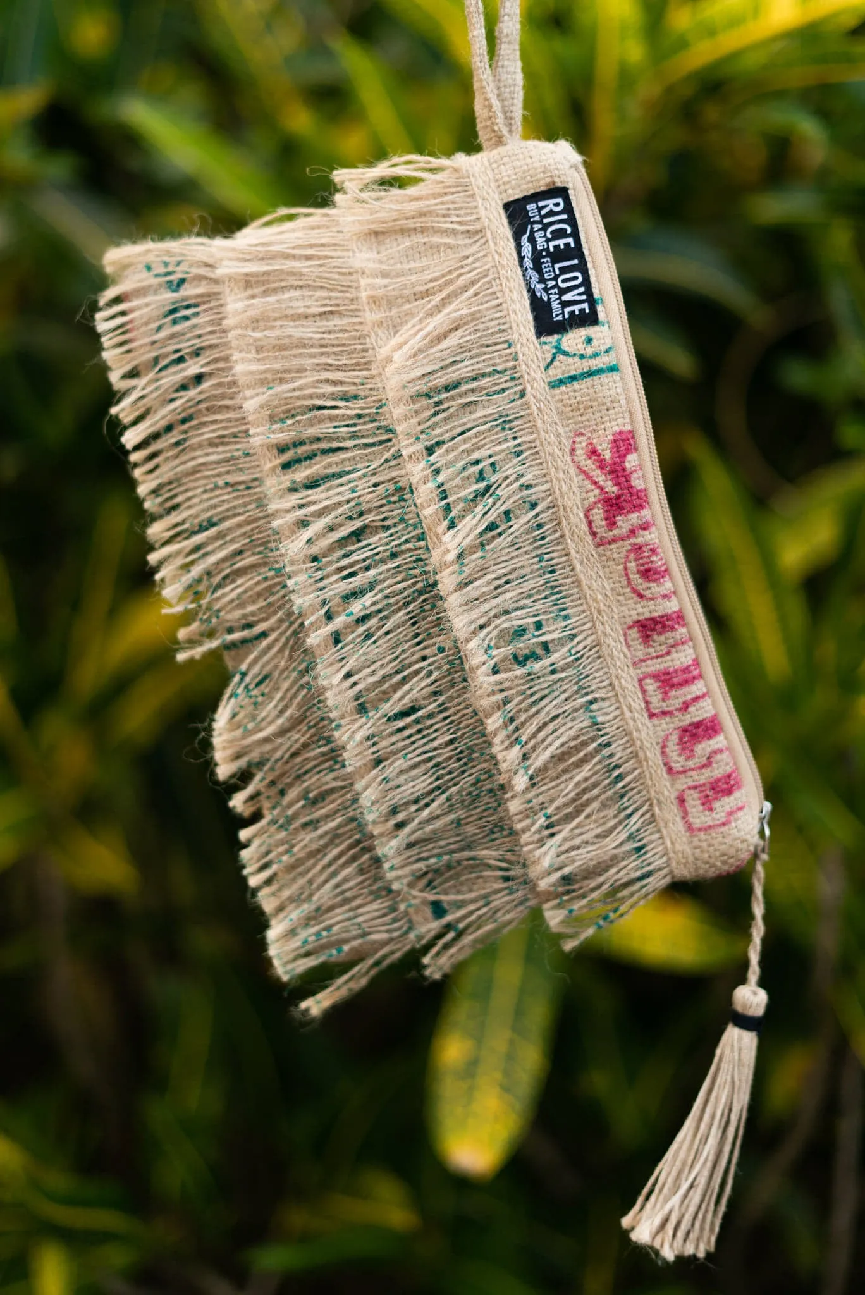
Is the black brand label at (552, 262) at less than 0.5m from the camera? Yes.
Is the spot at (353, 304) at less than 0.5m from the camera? Yes.
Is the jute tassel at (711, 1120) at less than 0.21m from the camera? No.
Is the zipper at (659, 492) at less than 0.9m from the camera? Yes.
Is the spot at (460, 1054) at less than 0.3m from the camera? No.
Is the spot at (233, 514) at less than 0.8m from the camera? Yes.
